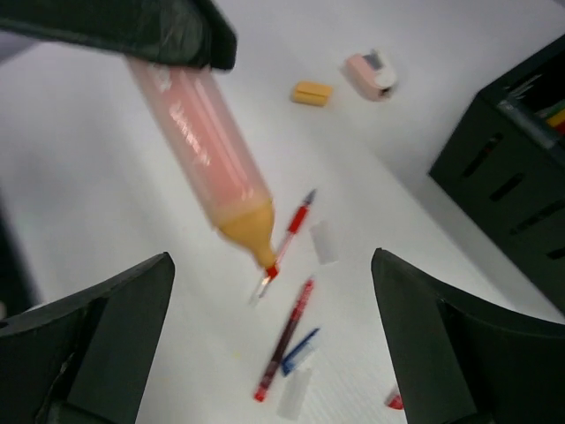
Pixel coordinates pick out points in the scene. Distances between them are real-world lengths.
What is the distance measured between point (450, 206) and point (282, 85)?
23.9 cm

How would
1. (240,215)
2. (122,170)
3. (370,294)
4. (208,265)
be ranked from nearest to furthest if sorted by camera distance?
1. (240,215)
2. (370,294)
3. (208,265)
4. (122,170)

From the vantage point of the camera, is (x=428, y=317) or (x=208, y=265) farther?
(x=208, y=265)

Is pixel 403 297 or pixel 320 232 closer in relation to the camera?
pixel 403 297

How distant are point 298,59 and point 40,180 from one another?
34.8 cm

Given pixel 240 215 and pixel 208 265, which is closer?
pixel 240 215

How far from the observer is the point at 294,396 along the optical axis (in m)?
0.303

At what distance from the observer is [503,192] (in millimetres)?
282

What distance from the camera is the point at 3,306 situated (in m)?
0.350

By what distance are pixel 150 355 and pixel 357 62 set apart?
382 millimetres

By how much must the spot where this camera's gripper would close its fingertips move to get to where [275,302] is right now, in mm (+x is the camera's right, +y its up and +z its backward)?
(-3, -65, -185)

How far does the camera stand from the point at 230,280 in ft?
1.135

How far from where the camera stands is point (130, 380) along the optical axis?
10.9 centimetres

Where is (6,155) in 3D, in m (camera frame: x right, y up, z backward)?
(-0.347, 0.073, -0.431)

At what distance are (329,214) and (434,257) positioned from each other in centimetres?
11.0

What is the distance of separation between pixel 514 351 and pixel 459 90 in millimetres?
414

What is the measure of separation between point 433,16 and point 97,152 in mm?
457

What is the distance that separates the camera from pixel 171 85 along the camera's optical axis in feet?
0.341

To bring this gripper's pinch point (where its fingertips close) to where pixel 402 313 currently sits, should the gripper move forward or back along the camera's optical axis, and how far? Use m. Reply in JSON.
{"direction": "back", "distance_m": 0.036}

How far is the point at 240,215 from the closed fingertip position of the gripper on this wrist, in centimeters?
4.3

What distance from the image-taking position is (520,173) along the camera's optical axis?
0.255 meters

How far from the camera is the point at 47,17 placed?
0.330 ft

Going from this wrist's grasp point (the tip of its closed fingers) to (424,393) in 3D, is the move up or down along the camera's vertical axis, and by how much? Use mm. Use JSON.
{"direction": "down", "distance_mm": 31}

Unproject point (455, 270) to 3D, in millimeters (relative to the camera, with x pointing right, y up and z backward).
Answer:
(162, -53, -329)

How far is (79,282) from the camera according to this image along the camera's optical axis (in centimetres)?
36.1

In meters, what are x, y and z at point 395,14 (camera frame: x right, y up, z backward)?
(0.146, 0.261, -0.452)

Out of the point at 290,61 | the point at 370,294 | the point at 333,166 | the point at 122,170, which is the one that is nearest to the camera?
the point at 370,294
